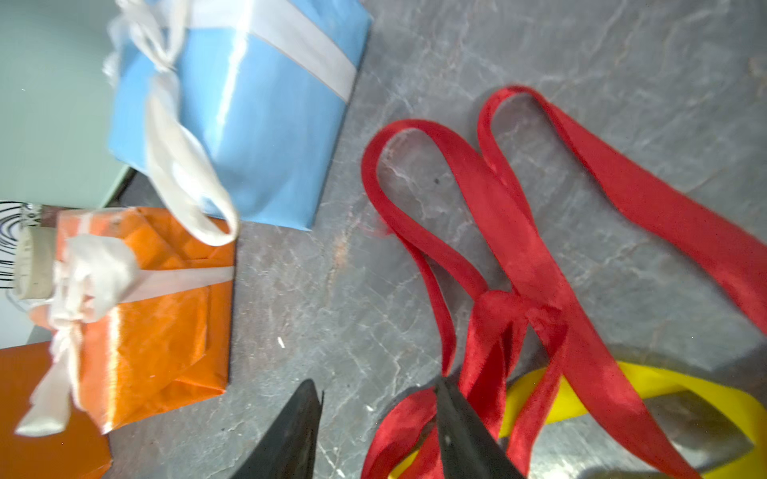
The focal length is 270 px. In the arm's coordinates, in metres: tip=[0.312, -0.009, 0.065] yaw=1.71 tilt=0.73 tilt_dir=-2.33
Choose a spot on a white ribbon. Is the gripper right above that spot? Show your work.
White ribbon: at (100, 278)
Spot straight below the gripper: (430, 345)
Offset right in the picture: about -0.146 m
Offset up in the picture: about 0.034 m
Picture right, in the arm's axes = (cos(yaw), sin(yaw)) = (cos(1.71), sin(1.71)) = (-0.139, 0.990)
Picture up, in the arm's axes = (-sin(yaw), cos(yaw)) = (-0.990, -0.139)
Move = offset right * picture right + offset up * picture up = -0.146 * (-0.139, 0.990) + 0.034 * (-0.990, -0.139) = (-0.013, -0.149) m
Goal = tip + move = (0.312, -0.009) + (-0.013, -0.149) = (0.299, -0.158) m
Distance to move = sqrt((-0.013)^2 + (-0.149)^2) = 0.150 m
Lined up (within 0.02 m)? 0.150 >= 0.02, so no
